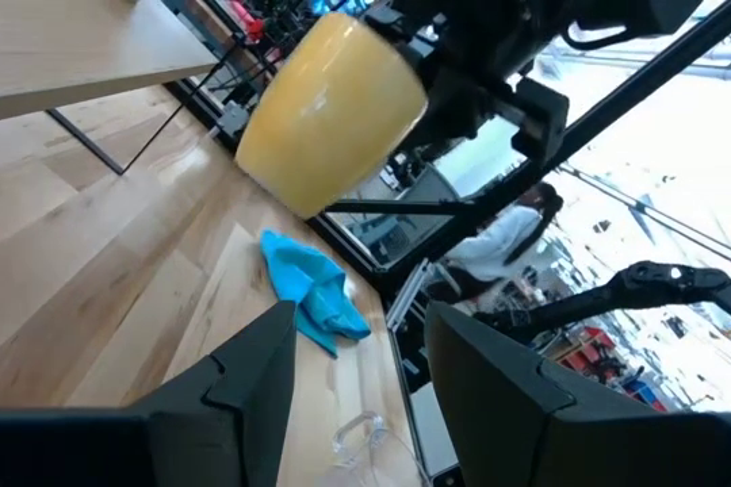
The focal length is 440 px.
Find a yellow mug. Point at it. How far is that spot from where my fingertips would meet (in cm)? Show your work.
Where the fingertips would meet: at (368, 323), depth ≈ 11.0 cm
Yellow mug: at (341, 108), depth ≈ 23.7 cm
Forward = object depth - fingertip depth = 23.7 - 11.0 = 12.7 cm
Right of the fingertips ≈ -0.3 cm
Down from the fingertips ≈ -9.4 cm
Total distance = sqrt(forward^2 + right^2 + down^2) = sqrt(12.7^2 + (-0.3)^2 + (-9.4)^2) = 15.8 cm
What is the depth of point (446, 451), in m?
0.537
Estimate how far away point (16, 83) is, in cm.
13.8
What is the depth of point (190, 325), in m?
0.363
